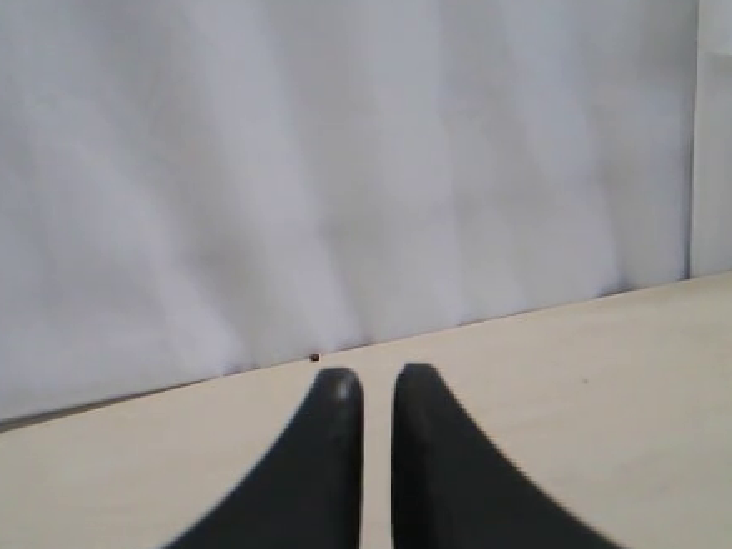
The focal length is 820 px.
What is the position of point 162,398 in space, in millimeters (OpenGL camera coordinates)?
(-173, -105, -701)

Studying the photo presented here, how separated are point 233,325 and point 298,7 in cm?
27.0

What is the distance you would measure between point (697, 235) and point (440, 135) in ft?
0.822

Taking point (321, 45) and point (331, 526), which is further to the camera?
point (321, 45)

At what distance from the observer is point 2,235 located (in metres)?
0.646

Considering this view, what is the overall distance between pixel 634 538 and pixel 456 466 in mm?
410

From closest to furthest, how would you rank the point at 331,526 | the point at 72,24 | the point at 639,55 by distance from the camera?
the point at 331,526 → the point at 72,24 → the point at 639,55

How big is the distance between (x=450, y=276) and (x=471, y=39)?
0.663ft

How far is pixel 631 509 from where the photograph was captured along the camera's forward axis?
1.562 feet

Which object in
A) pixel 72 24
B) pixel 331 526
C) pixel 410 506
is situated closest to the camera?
pixel 331 526

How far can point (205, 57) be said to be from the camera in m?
0.614

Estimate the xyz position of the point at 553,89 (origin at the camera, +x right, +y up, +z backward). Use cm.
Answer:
(15.1, 15.0, -66.0)

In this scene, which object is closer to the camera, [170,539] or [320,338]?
[170,539]

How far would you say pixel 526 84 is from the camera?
655 millimetres

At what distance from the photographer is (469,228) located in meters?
0.698

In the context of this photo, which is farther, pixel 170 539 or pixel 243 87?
pixel 243 87

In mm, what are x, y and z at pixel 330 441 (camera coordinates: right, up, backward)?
(-4, -18, -92)

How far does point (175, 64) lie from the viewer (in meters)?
0.613

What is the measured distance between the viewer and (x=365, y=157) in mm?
661

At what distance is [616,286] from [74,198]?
47.0 centimetres

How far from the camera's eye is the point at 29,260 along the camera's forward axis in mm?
657

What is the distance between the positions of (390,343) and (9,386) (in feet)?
1.071

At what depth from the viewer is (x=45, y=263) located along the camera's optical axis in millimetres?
660
